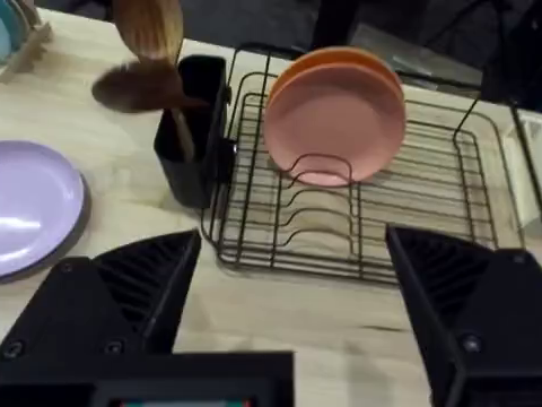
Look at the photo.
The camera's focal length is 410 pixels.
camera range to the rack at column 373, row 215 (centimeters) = 55.9
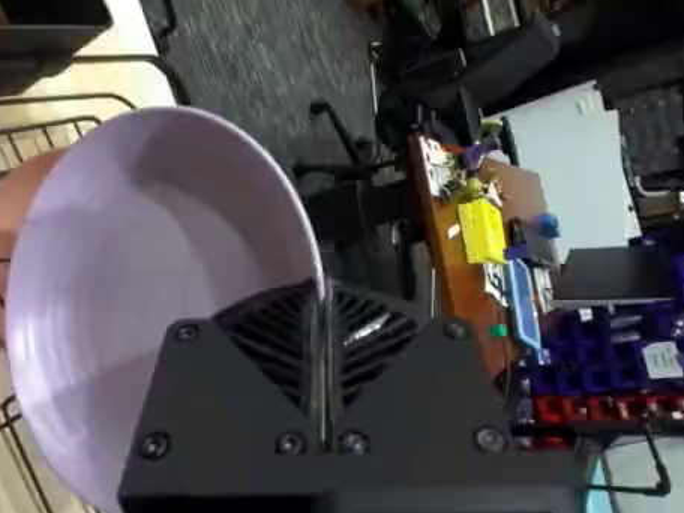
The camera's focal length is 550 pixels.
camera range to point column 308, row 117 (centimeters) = 240.4
